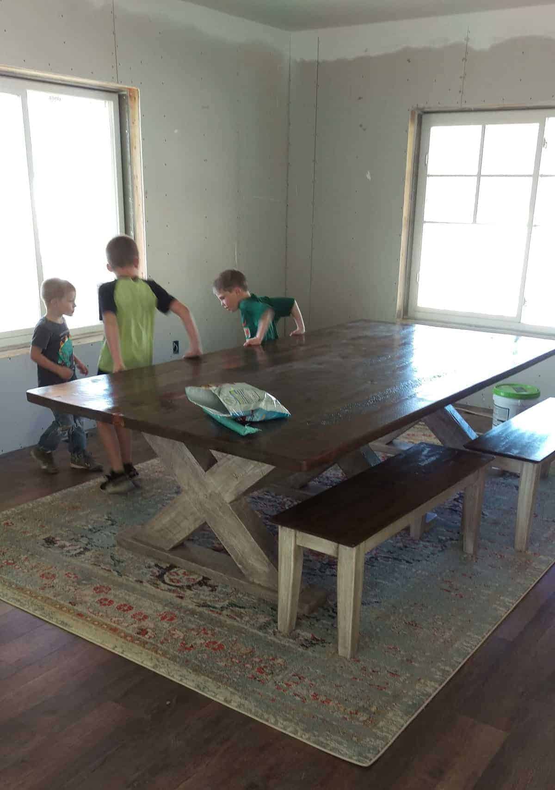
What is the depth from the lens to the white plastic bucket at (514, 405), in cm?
410.5
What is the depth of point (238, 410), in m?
2.176
